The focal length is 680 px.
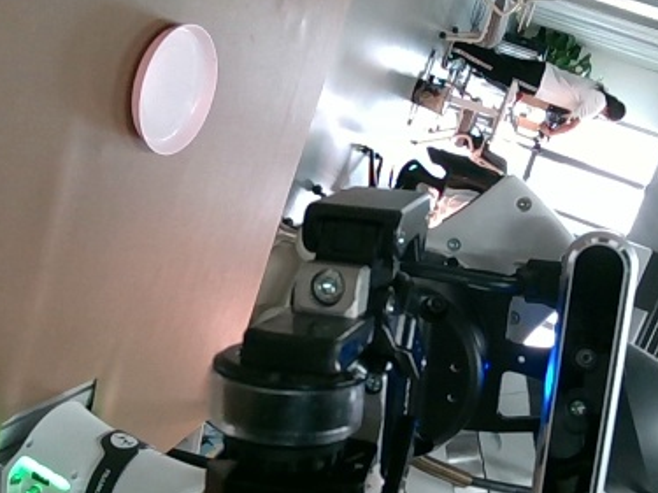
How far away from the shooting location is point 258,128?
1299 millimetres

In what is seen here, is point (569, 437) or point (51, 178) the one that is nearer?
point (569, 437)

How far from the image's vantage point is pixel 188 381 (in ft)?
4.649

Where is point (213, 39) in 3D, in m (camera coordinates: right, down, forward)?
(-0.171, -0.308, 1.046)

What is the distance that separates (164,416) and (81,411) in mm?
384

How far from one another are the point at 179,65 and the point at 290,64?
40.9cm

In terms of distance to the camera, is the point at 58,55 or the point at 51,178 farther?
the point at 51,178

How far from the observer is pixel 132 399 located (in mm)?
1209

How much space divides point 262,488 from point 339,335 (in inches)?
1.86

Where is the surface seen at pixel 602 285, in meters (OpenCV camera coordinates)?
(0.097, 0.014, 0.234)

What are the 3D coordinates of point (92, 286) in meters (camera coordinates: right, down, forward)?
(-0.330, 0.058, 0.974)

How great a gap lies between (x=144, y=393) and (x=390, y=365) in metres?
1.101

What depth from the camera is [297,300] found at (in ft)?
0.699

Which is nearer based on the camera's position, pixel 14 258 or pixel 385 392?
pixel 385 392

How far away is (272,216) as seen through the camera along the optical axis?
152.8cm

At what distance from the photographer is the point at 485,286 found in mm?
250

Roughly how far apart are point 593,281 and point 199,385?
132.8 cm

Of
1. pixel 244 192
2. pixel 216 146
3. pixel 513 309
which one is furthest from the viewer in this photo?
pixel 244 192

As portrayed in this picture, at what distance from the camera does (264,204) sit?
4.785ft

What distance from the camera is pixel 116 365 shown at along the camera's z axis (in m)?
1.114

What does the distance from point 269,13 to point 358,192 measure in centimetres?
99.3

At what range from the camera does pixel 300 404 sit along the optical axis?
0.180 metres

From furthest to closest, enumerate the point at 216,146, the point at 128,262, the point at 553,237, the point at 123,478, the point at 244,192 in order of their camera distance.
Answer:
1. the point at 244,192
2. the point at 216,146
3. the point at 128,262
4. the point at 123,478
5. the point at 553,237
